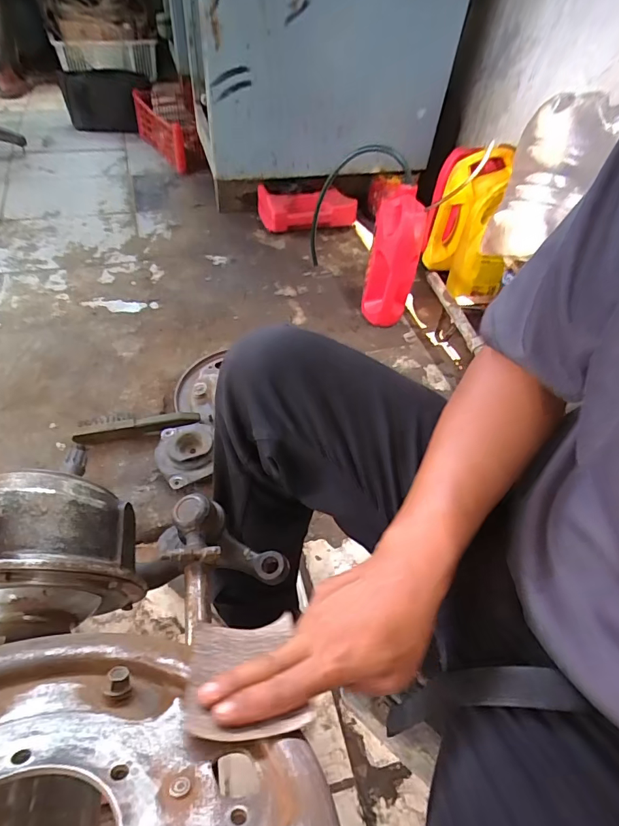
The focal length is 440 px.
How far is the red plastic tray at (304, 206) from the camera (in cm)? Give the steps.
Edge pixels: (257, 208), (357, 213)
Physical size ~ 29.2 cm
Size in the image = sqrt((357 - 257)**2 + (213 - 208)**2) = 100 px
Depth = focal length * physical size / size in the image = 440 * 29.2 / 100 = 128.5 cm
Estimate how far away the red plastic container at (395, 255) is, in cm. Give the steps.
Edge pixels: (409, 184), (383, 326)
Physical size ~ 34.8 cm
Size in the image = sqrt((409 - 383)**2 + (326 - 184)**2) = 144 px
Depth = focal length * physical size / size in the image = 440 * 34.8 / 144 = 106.3 cm
